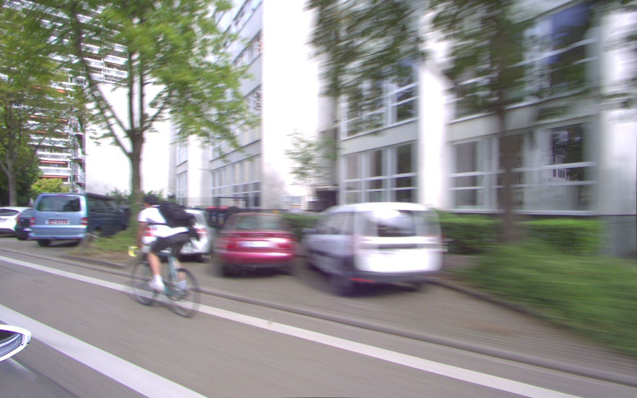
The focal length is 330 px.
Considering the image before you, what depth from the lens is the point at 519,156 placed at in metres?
6.28

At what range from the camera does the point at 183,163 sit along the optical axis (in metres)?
27.9

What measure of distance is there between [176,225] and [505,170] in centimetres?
601

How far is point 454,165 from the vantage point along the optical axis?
46.6 feet

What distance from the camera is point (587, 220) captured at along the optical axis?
10080mm

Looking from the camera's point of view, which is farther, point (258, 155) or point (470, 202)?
point (258, 155)

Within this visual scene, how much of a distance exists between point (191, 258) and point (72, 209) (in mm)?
10174

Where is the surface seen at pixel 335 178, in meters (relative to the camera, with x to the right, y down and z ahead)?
(1.00, -1.58, 19.95)

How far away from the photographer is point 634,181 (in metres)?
10.9

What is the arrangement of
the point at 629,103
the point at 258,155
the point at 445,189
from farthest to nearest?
the point at 258,155 > the point at 445,189 > the point at 629,103

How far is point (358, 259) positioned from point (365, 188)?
1155cm

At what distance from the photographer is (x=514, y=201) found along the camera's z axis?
6.32 metres

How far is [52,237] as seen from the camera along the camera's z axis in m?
11.3

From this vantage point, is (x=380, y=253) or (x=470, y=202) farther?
(x=470, y=202)

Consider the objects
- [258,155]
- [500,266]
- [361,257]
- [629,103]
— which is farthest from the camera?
[258,155]

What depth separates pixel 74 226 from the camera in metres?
11.9

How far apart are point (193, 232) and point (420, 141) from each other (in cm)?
1113

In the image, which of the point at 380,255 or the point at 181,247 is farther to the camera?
the point at 380,255

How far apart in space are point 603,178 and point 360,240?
30.0 feet

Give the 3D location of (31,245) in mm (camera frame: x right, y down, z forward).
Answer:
(-10580, 1430, 11994)

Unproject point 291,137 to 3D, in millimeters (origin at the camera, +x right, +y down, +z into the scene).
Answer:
(-1569, -3661, 18436)

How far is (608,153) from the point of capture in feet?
31.8

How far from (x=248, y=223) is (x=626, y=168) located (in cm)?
1195
